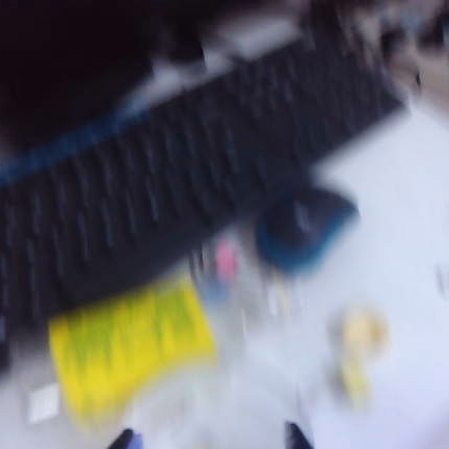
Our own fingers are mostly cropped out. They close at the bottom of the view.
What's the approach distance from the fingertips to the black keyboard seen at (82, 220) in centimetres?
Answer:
~23.5 cm
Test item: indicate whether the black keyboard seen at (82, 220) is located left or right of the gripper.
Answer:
left
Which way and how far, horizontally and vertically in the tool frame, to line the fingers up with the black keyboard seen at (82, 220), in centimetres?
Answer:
left by 11.7 cm, down by 6.3 cm
